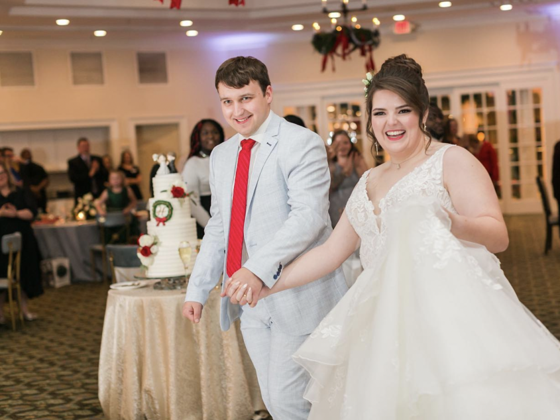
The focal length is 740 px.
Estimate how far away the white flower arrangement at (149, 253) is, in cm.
404.7
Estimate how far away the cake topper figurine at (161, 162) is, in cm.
431.6
